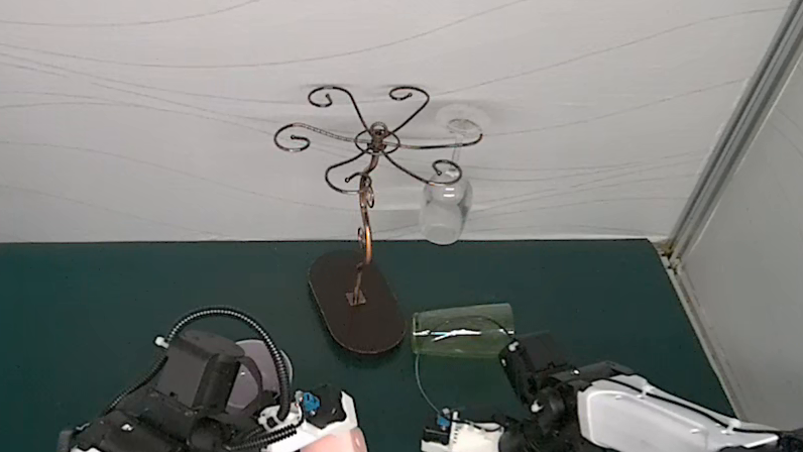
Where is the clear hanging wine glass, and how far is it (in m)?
(446, 201), 1.006 m
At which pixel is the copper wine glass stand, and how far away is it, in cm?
(356, 293), 114.2 cm
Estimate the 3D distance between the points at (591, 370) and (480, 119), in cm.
37.2
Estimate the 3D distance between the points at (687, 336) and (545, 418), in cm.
55.4
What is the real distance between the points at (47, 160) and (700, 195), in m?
1.015
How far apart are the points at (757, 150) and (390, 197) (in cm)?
56.4
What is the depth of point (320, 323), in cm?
114.1
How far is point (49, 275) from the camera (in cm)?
121.3
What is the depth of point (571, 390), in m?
0.693
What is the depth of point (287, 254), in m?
1.194
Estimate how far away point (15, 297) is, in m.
1.176
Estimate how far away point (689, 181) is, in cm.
116.7
